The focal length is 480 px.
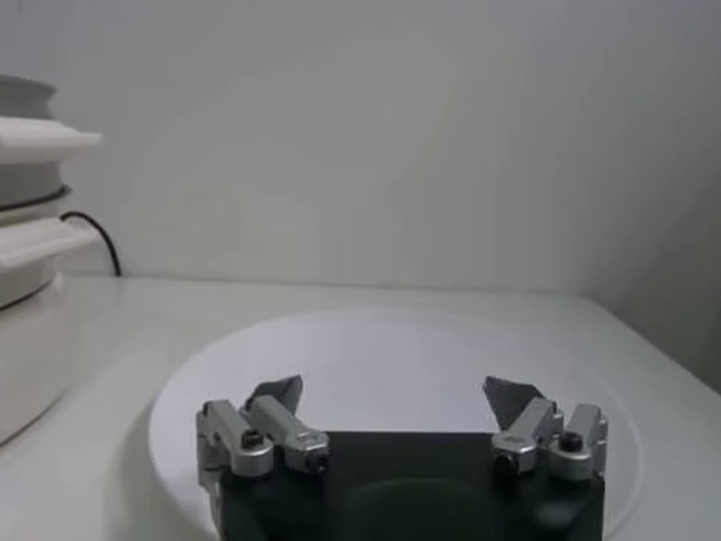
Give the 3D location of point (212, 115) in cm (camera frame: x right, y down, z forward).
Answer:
(-18.0, -18.8, 58.8)

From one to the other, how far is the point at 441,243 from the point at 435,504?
513mm

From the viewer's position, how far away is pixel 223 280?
644mm

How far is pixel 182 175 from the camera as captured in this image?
0.608m

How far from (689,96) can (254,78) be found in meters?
0.520

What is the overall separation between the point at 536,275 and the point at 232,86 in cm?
45.2

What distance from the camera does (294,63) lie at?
1.867ft

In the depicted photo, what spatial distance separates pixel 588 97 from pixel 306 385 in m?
0.470

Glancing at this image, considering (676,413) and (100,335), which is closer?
(676,413)

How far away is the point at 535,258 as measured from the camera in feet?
2.053

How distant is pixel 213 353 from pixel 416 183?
33.7cm

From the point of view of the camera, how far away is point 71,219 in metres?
0.625

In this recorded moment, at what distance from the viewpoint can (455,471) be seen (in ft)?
0.465

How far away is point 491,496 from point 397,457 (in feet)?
0.102

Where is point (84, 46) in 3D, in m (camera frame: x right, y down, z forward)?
(-0.327, -0.265, 0.573)

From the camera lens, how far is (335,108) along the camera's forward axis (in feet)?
1.904

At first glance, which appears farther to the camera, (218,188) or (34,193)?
(218,188)

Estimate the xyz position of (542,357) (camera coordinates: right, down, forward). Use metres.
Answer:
(0.156, 0.075, 0.406)

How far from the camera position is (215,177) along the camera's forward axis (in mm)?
607

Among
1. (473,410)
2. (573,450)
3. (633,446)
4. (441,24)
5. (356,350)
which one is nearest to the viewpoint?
(573,450)

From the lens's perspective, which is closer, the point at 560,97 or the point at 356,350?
the point at 356,350

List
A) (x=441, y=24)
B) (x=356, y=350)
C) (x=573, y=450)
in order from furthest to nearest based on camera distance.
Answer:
1. (x=441, y=24)
2. (x=356, y=350)
3. (x=573, y=450)

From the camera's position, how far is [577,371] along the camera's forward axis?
37.7 centimetres
